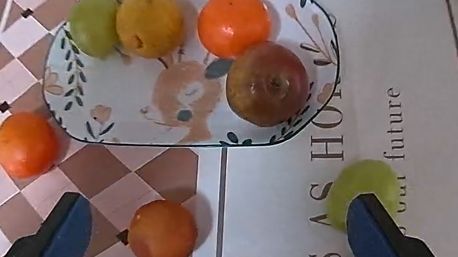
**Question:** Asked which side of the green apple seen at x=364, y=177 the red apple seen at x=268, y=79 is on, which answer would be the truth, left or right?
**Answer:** left

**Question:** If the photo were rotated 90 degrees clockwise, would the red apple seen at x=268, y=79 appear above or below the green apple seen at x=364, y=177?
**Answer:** above

